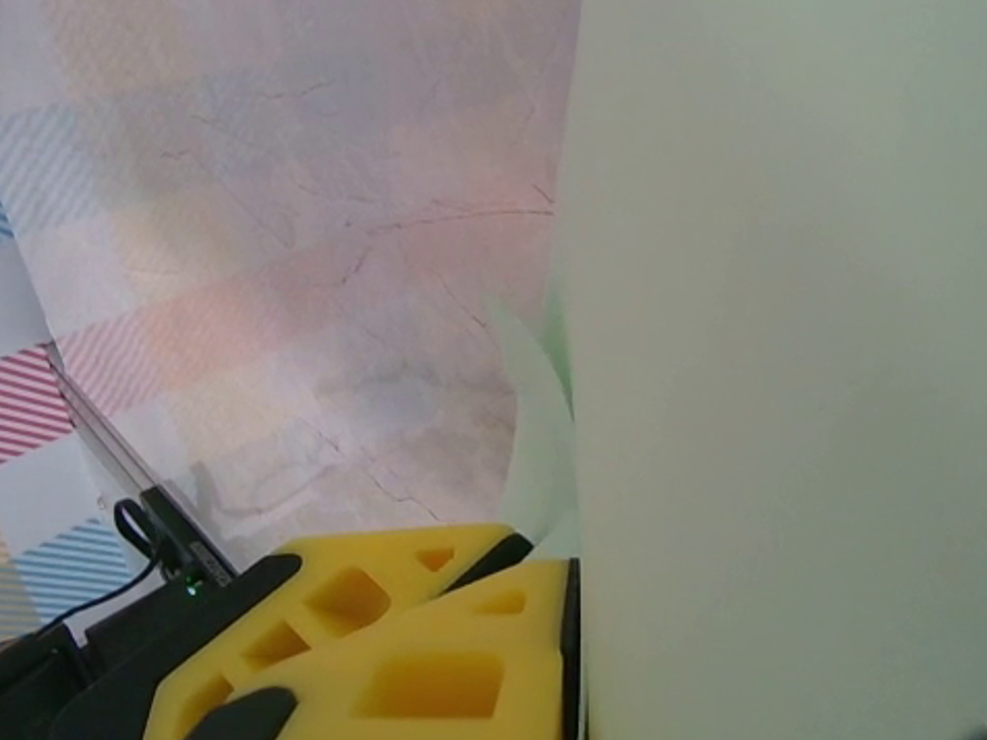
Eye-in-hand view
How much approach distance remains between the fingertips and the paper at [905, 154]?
1.7 centimetres

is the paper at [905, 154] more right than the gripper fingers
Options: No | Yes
Yes

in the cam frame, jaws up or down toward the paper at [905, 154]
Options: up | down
up

